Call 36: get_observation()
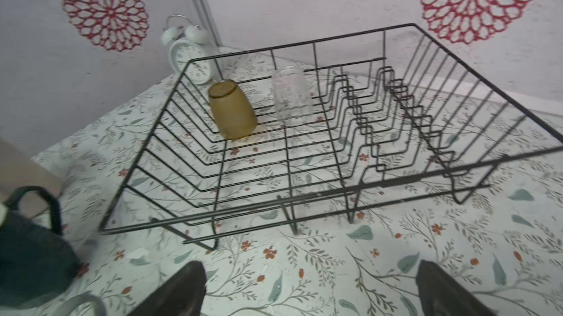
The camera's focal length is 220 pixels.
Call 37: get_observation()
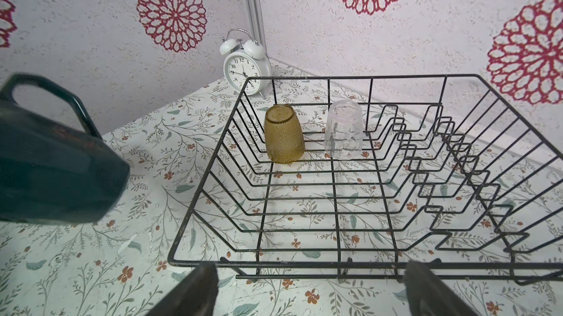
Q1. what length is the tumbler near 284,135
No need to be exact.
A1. 0.10m

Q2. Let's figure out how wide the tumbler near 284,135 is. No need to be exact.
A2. 0.07m

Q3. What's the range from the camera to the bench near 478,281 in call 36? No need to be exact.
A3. 0.25m

